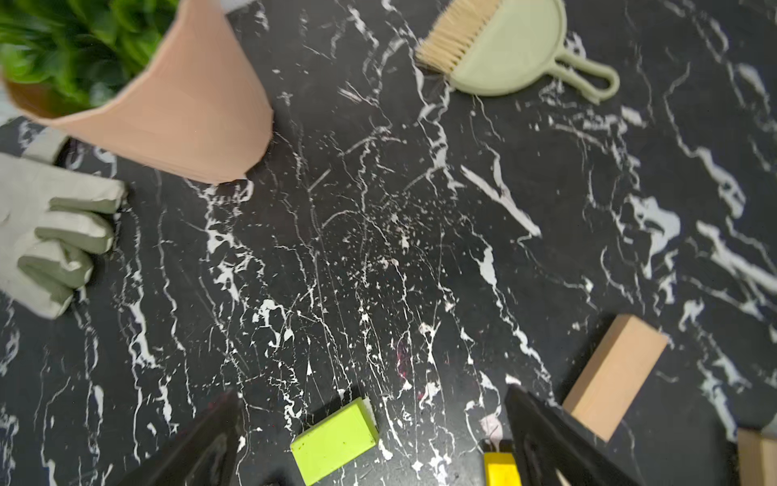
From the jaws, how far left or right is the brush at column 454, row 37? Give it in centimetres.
6.7 centimetres right
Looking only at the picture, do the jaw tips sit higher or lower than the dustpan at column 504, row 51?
lower
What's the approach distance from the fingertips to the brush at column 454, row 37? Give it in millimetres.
235 millimetres
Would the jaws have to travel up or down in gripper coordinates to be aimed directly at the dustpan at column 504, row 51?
up
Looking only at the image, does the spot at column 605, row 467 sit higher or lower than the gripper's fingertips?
lower
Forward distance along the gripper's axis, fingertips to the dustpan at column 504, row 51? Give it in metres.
0.220 metres
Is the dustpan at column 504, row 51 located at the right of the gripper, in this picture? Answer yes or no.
yes
